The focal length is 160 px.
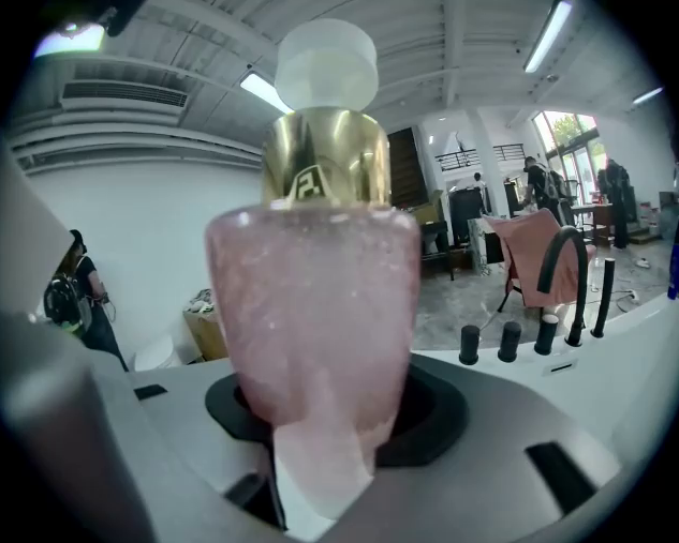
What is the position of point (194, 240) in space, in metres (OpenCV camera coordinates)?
(-1.788, -0.375, 1.583)

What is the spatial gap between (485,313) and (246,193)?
11.513ft

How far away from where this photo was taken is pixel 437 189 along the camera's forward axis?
97.76 inches

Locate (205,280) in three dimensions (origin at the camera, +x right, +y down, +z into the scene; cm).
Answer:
(-166.2, 11.5, 167.1)

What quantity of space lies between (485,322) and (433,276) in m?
1.410

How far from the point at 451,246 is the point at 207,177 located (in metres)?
4.075

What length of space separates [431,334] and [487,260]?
5.136 feet

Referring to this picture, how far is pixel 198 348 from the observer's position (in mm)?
1432

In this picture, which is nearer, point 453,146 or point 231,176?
point 231,176

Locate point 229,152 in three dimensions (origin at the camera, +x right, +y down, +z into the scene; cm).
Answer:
(-154.5, -165.2, 167.4)

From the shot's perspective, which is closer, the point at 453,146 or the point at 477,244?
the point at 477,244

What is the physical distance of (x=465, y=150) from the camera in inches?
209.39

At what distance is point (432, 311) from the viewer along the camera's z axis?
154.3 cm

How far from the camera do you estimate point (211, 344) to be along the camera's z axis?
1071mm

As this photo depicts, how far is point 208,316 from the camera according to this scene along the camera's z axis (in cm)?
101.3

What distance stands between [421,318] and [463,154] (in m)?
8.787

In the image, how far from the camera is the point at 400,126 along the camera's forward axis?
2.169 metres

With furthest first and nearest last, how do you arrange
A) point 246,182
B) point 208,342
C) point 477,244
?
point 246,182 → point 477,244 → point 208,342

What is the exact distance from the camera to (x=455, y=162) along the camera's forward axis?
5.818 metres

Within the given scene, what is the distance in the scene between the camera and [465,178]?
5.838 metres

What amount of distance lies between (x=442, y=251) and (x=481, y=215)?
912 millimetres

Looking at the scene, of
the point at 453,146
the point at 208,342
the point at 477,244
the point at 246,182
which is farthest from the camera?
the point at 453,146

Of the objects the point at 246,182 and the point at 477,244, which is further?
the point at 246,182
